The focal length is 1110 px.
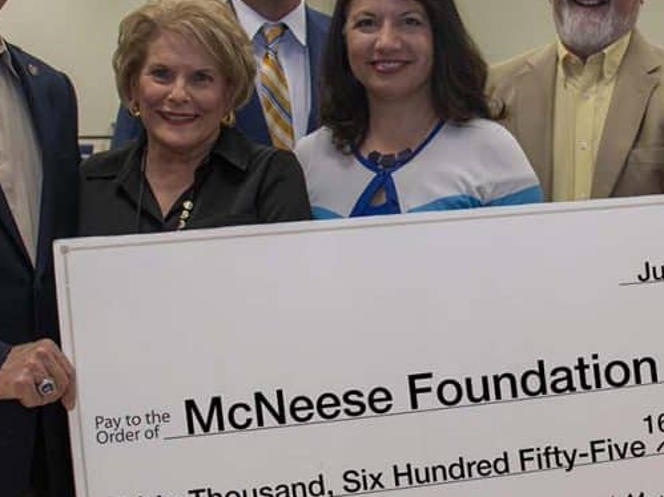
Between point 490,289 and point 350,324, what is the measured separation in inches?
9.9

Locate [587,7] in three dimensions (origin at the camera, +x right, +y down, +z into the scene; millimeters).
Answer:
(588, -556, 2512)

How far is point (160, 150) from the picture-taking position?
6.89 feet

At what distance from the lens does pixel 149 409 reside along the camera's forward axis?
183 cm

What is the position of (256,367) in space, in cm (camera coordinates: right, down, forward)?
(-12, 20, 186)

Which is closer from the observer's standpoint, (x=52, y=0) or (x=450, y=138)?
(x=450, y=138)

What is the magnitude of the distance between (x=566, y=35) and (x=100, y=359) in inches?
53.5

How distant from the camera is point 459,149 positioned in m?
2.21

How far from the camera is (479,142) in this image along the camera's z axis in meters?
2.21

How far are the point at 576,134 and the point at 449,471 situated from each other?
983 millimetres

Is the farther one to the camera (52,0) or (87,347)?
(52,0)

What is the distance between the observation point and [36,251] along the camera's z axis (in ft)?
6.60

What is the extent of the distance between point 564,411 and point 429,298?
1.03 feet

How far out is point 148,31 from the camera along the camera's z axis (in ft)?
6.80

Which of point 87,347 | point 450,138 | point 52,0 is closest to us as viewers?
point 87,347

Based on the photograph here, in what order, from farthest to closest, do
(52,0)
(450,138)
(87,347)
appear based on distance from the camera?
(52,0) > (450,138) > (87,347)

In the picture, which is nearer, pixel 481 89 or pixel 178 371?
pixel 178 371

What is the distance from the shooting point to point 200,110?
6.70 ft

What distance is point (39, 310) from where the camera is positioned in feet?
6.46

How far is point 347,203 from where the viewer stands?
2214 mm

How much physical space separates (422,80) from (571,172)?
52cm

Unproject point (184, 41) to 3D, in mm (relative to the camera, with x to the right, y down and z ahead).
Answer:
(-271, -381, 2058)

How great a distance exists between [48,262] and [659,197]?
1090 mm
